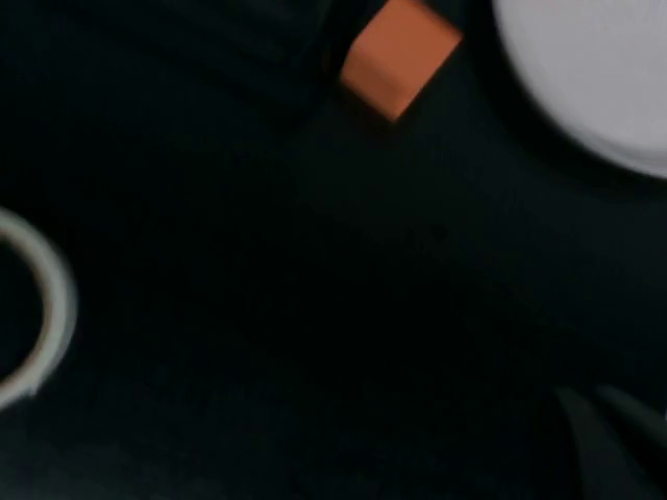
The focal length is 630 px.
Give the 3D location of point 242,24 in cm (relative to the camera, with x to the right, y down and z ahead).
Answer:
(-4.4, -11.8, 31.2)

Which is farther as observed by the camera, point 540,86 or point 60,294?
point 540,86

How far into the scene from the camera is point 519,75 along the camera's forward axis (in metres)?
0.337

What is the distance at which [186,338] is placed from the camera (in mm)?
296

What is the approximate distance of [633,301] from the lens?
33.9 cm

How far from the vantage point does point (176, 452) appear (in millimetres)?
291

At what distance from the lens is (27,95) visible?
29.4cm

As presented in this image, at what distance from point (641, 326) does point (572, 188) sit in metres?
0.082

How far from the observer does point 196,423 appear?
0.963 feet

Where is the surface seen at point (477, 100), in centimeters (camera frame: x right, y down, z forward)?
(7.7, -8.6, 33.4)

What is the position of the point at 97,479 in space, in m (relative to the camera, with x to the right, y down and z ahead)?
(-0.104, 0.096, 0.284)

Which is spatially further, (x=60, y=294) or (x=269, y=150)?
(x=269, y=150)

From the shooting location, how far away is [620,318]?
336 millimetres

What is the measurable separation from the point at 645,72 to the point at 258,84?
0.214 metres

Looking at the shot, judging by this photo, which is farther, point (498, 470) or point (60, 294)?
point (498, 470)

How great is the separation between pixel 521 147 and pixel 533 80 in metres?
0.036

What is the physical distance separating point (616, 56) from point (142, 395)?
30.5cm

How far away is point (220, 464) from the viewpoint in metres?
0.294

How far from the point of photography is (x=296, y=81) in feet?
1.035

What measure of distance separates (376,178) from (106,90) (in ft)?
0.445

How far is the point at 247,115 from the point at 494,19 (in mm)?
145
